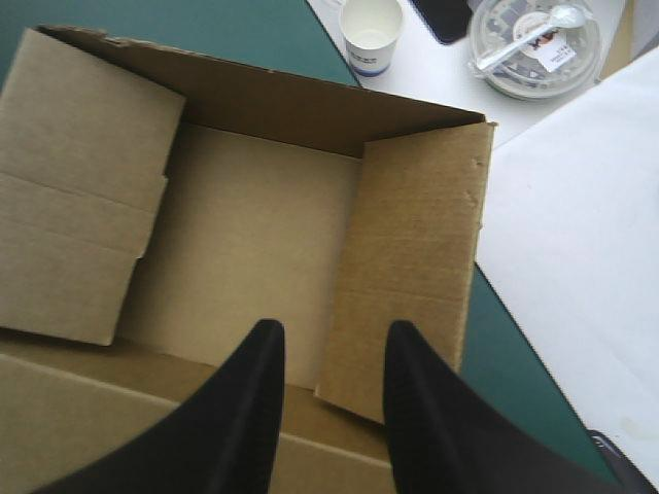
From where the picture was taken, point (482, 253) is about forty-five centimetres away.
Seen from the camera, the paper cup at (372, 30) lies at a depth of fifty centimetres.
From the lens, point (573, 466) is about seven centimetres away.
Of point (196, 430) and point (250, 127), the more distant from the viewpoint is point (250, 127).
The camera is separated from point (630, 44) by fifty centimetres.
